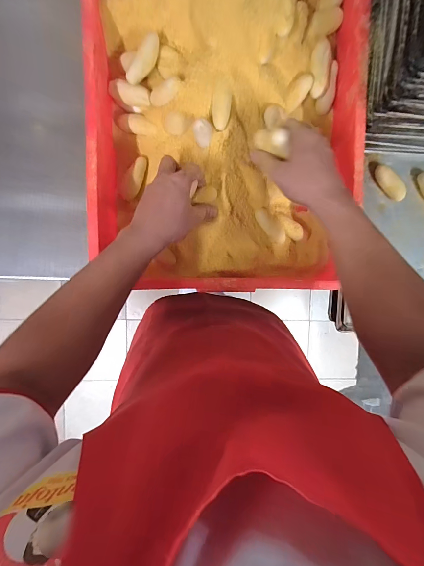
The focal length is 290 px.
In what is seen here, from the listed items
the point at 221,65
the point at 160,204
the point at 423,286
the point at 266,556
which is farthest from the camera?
the point at 221,65

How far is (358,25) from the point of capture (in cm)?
43.6

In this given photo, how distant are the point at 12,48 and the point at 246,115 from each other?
540 millimetres

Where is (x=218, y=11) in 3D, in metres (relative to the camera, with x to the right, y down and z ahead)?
(0.009, -0.380, 0.401)

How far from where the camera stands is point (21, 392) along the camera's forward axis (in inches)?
11.08

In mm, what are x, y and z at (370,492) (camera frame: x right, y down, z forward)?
(89, 116, 159)

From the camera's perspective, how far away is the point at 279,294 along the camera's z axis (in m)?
1.440

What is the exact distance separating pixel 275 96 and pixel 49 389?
519mm

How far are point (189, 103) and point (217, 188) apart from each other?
0.127m

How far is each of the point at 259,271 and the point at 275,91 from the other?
11.47 inches

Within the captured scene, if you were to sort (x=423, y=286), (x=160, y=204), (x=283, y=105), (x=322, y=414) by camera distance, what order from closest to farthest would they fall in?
1. (x=322, y=414)
2. (x=423, y=286)
3. (x=160, y=204)
4. (x=283, y=105)

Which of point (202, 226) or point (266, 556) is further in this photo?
point (202, 226)

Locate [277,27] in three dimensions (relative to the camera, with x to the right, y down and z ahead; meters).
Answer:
(0.094, -0.368, 0.412)

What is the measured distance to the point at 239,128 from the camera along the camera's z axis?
44.8cm

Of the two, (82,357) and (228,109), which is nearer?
(82,357)

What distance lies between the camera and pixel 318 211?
1.185ft

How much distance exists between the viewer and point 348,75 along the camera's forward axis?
0.461m

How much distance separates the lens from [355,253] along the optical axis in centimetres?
32.8

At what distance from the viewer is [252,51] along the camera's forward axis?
1.383 ft

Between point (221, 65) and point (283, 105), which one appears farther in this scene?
point (283, 105)

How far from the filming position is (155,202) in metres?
0.374

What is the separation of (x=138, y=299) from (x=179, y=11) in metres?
1.142

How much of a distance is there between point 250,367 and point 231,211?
0.896ft
